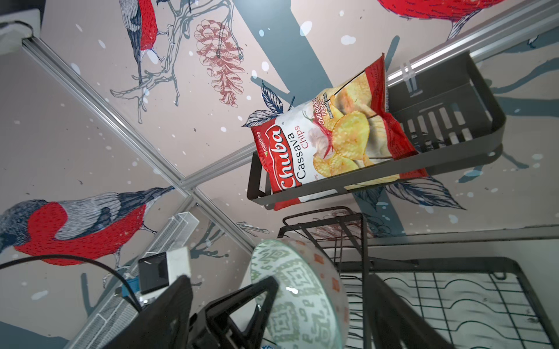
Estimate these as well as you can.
### Taking depth into account, what's the distance between the spot at (112,185) and the spot at (97,131) (mm)?
162

### Report the depth value at the spot at (453,158). In mm, please.
238

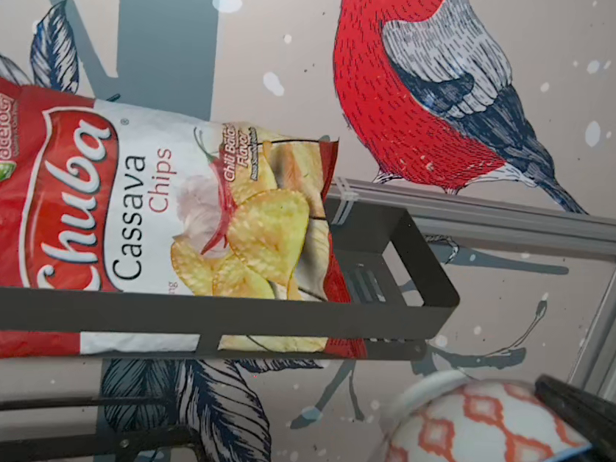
### Taking depth into account, what's the distance between the spot at (439,59) and the spot at (414,86) (mm)?
34

### Report the depth value at the spot at (439,59). In mm, please.
524

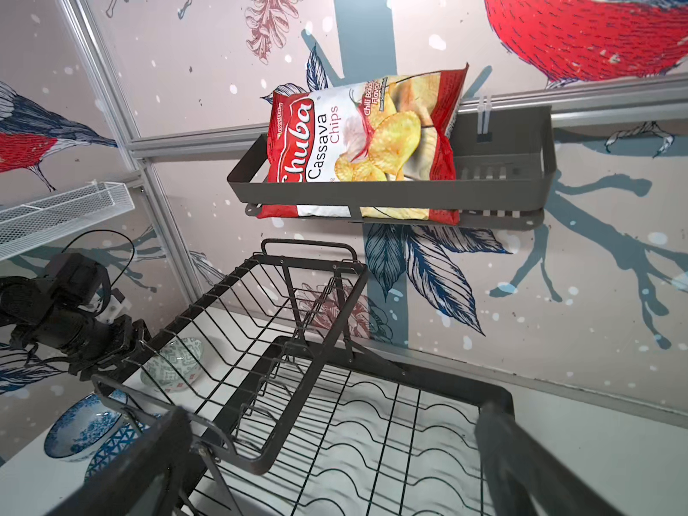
### Taking depth into account, what's the distance between the spot at (347,388) and the spot at (90,253) (mm)?
629

### Report the depth value at the spot at (399,357). In mm, please.
587

